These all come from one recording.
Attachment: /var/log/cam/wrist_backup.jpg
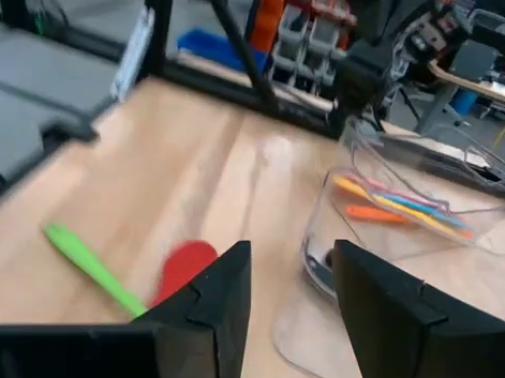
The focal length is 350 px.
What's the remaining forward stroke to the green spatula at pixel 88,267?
About 6.1 in
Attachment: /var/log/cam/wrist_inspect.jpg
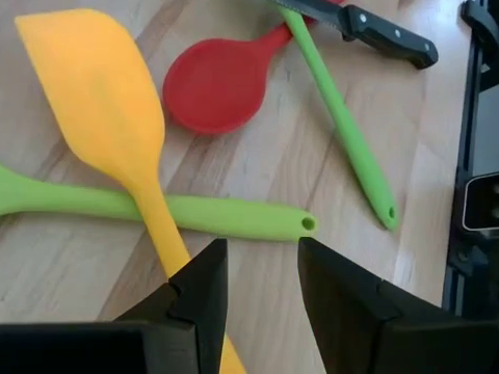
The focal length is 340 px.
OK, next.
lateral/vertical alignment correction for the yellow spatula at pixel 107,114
2.2 in left, 1.6 in up
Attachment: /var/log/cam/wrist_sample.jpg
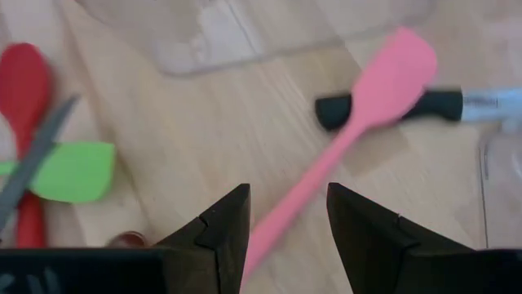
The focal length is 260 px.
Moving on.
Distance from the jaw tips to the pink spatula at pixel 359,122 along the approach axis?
About 3.0 in
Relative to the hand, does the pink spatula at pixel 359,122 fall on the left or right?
Right
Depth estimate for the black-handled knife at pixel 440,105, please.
About 7.2 in
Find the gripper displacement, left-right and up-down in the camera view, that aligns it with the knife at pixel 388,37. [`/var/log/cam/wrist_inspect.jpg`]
3.7 in right, 2.9 in up
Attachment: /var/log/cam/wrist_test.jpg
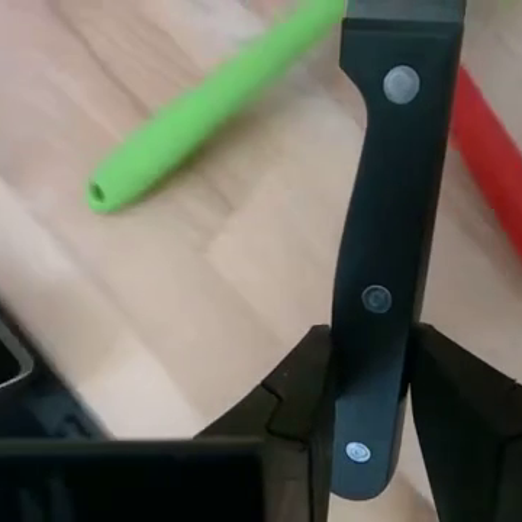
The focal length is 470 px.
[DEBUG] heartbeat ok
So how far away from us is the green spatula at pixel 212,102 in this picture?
About 5.8 in
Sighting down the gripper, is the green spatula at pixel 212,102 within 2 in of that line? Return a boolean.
False
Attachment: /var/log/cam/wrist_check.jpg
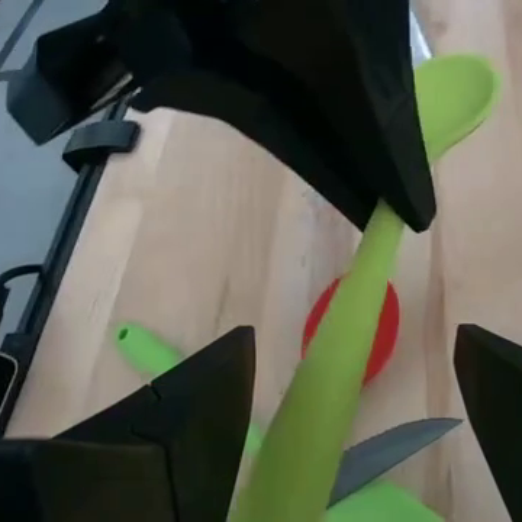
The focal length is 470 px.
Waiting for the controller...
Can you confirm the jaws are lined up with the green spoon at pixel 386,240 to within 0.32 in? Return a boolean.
False
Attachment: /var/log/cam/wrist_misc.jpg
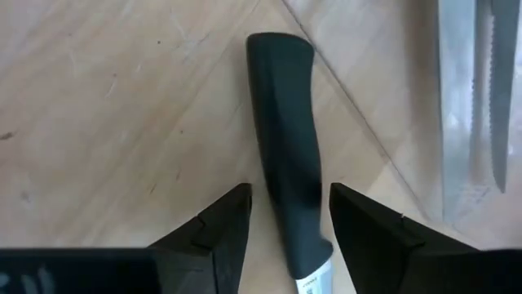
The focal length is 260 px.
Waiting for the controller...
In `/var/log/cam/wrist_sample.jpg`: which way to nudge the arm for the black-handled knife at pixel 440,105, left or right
Right
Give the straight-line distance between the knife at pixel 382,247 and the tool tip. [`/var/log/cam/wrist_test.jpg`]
About 1.1 in
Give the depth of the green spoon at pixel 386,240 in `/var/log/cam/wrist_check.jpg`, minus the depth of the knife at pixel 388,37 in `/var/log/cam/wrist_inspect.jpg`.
-3.6 in
